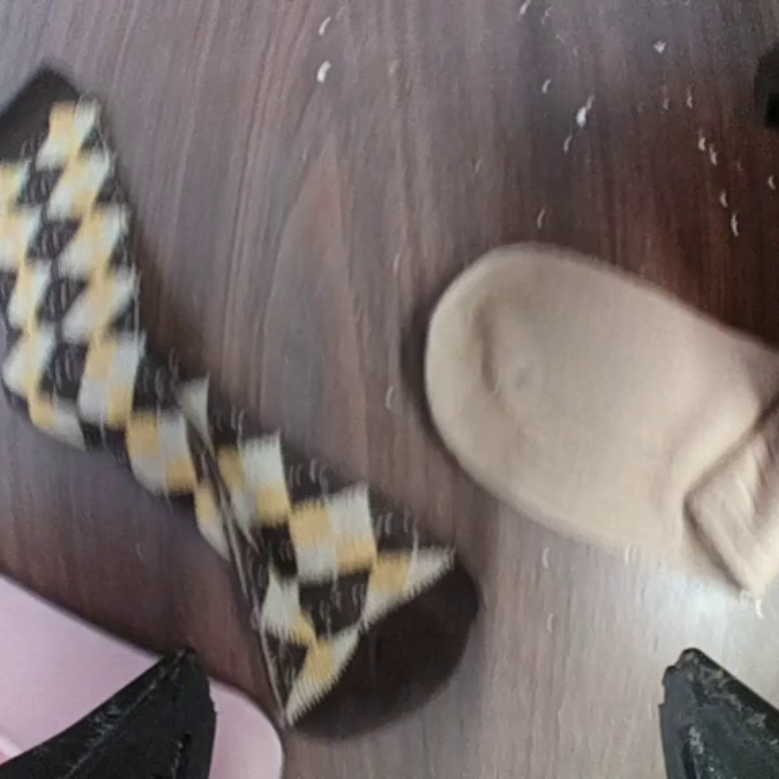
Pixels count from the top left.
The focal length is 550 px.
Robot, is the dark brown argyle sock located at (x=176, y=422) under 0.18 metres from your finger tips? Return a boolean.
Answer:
True
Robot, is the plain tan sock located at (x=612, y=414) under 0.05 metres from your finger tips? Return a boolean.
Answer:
False
